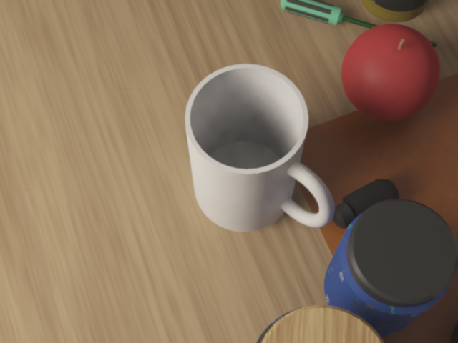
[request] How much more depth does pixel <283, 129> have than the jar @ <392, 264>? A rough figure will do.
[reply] about 4 inches
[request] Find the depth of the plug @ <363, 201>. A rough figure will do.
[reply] about 20 inches
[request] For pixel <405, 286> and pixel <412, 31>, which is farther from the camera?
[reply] pixel <412, 31>
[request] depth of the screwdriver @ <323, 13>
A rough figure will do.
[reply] about 23 inches
